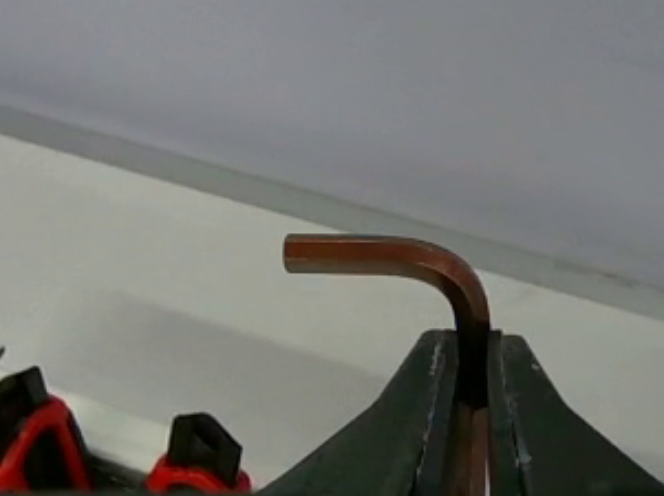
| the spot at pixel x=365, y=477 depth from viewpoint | 85 mm. |
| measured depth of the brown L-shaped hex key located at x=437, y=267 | 138 mm. |
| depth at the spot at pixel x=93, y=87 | 490 mm. |
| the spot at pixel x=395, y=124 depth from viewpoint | 411 mm. |
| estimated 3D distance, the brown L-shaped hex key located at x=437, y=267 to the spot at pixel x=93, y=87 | 390 mm. |
